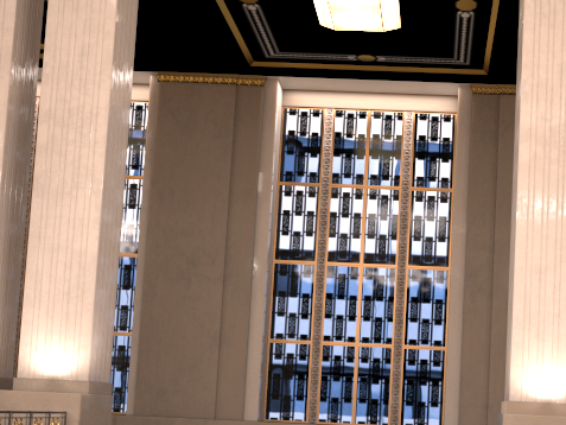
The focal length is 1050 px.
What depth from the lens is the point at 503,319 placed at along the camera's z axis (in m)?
16.4

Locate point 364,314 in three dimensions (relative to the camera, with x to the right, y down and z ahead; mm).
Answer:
(1363, 1692, 17365)

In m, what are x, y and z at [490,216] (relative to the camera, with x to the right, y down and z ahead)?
(3.36, 0.06, 16.76)

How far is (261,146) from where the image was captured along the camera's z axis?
17558mm

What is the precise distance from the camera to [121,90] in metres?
11.2

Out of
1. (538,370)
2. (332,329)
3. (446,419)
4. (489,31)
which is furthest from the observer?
(332,329)

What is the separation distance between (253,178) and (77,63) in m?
6.77

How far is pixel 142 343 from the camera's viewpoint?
56.2 ft

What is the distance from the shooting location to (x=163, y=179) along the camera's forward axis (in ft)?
57.8

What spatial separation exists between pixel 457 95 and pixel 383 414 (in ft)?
18.2

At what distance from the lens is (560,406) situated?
376 inches

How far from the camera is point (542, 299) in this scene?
9.80 meters

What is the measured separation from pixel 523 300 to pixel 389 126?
8.44m

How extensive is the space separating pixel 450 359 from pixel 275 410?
3.06 metres

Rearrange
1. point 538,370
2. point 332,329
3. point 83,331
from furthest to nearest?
point 332,329, point 83,331, point 538,370

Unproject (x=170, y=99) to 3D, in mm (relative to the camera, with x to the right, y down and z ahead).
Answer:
(-1829, -1843, 17859)

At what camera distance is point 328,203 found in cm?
1779

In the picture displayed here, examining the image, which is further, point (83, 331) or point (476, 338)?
point (476, 338)

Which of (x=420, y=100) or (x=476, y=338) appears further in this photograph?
(x=420, y=100)

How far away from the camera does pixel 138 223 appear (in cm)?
1821

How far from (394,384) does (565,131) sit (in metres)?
7.90

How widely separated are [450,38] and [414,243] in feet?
11.8

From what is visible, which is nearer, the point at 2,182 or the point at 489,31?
the point at 2,182
